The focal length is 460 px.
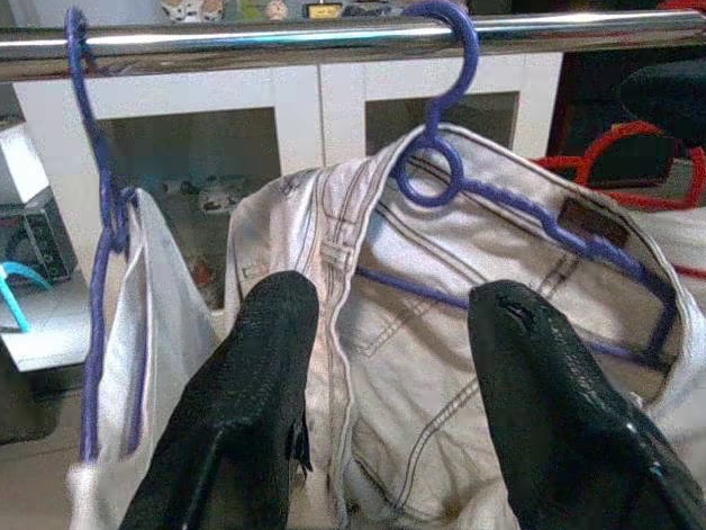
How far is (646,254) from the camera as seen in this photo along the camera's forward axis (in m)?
0.233

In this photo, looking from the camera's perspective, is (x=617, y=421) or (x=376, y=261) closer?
(x=617, y=421)

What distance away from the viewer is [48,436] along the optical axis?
925 millimetres

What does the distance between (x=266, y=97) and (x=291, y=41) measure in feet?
1.337

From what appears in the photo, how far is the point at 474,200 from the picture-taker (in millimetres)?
265

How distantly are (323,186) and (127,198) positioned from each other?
4.56 inches

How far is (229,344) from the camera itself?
0.073 metres

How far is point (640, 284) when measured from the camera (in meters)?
0.240

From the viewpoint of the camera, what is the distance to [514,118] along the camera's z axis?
72.1 cm

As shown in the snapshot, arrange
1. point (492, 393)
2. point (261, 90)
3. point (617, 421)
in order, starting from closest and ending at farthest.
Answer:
point (617, 421) → point (492, 393) → point (261, 90)

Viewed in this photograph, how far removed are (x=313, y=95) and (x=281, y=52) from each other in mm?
413

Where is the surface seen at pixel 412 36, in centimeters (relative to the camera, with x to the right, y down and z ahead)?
(3.0, -11.6, 23.0)

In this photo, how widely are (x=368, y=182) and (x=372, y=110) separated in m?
0.439

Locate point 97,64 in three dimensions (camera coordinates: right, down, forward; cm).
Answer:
(-11.9, -9.3, 21.0)

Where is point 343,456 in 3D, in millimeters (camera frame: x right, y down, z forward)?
(-6, 113, 268)

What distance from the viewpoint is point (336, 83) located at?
61.2cm

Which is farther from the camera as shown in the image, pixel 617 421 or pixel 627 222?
pixel 627 222

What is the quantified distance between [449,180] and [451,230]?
0.030 m

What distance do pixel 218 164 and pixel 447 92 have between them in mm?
648

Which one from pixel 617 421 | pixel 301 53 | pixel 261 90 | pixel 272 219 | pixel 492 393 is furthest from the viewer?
pixel 261 90

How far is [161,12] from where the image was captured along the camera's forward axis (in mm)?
811

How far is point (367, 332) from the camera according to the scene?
0.305m

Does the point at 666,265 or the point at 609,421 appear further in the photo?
the point at 666,265
